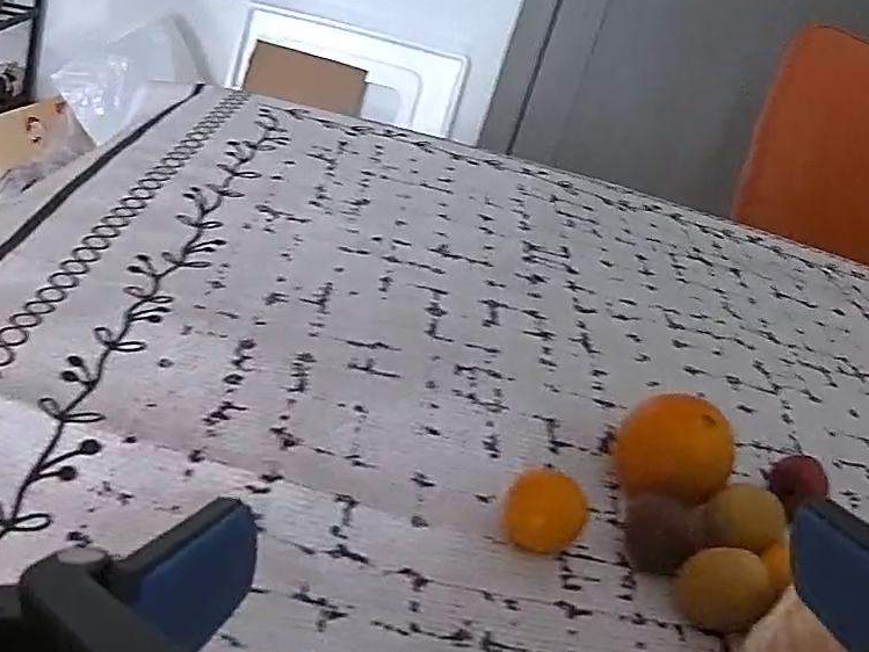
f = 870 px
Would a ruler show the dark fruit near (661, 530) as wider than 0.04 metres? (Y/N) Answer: N.
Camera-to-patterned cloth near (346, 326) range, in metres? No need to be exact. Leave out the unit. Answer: 0.32
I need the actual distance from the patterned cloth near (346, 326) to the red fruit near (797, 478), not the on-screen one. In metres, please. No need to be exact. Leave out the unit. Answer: 0.18
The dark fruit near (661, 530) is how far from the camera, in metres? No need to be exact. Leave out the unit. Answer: 0.25
